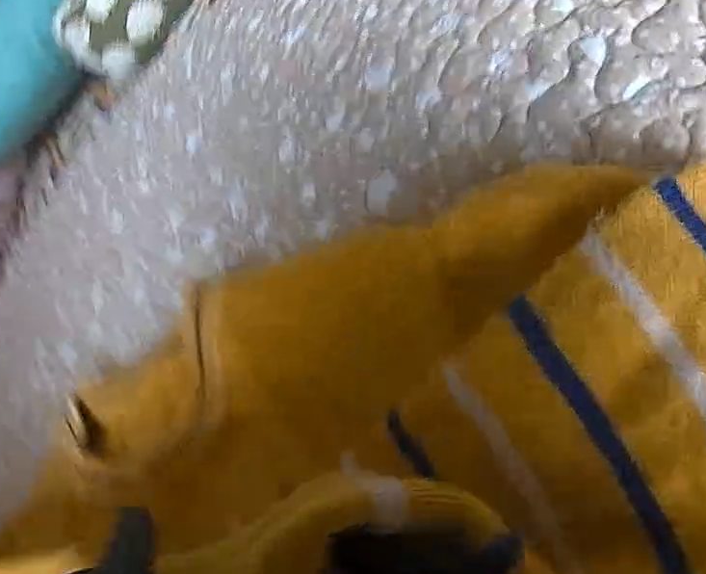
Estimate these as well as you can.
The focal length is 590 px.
Input: between the surface at <675, 18> and the surface at <365, 492> which is further from camera
Output: the surface at <675, 18>
Input: Estimate depth: the surface at <518, 569>.
Output: ~82 millimeters
Input: What's the depth to the surface at <360, 39>?
Output: ~289 millimeters
Input: Please determine how far apart the surface at <208, 237> and the surface at <518, 569> are.
Output: ~260 millimeters
Input: I'd like the distance from the camera to the surface at <576, 391>.
Output: ~113 millimeters
Input: What depth does the camera see the surface at <569, 18> at?
Output: ~199 millimeters
Input: Camera-to-surface at <208, 237> range?
Output: ~310 millimeters
